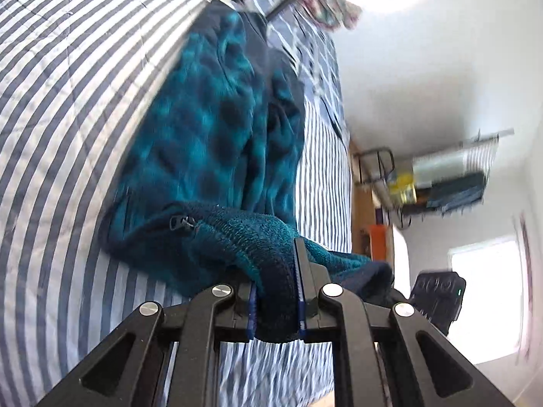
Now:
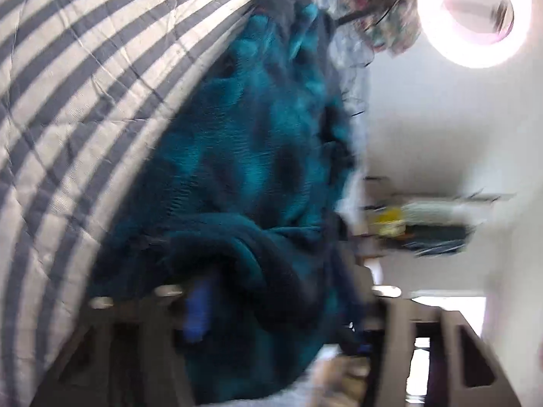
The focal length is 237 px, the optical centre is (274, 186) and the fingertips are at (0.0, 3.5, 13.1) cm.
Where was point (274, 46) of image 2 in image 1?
[206, 49]
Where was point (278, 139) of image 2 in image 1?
[218, 98]
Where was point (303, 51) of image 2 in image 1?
[231, 45]
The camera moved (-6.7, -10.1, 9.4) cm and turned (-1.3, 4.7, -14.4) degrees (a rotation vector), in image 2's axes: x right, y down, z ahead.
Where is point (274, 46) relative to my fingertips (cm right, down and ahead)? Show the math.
In image 1: (206, 49)
Lens distortion: too large to triangulate
Depth by eye ≈ 17.8 cm
Right of the camera ≈ 0.0 cm
Down from the camera ≈ -12.0 cm
Offset = (right, down, depth) − fingertips = (0.0, -12.0, 17.8) − (0.0, 3.5, 13.1) = (0.0, -15.5, 4.7) cm
Between the fingers? no
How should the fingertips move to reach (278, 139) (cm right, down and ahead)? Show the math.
In image 1: (218, 98)
Lens distortion: too large to triangulate
Depth by eye ≈ 18.6 cm
Right of the camera = (x − centre x) × depth ÷ focal length = (278 − 274) × 18.6 ÷ 237 = 0.3 cm
Down from the camera = (y − centre y) × depth ÷ focal length = (139 − 186) × 18.6 ÷ 237 = -3.7 cm
Offset = (right, down, depth) − fingertips = (0.3, -3.7, 18.6) − (0.0, 3.5, 13.1) = (0.3, -7.2, 5.5) cm
Between the fingers? no
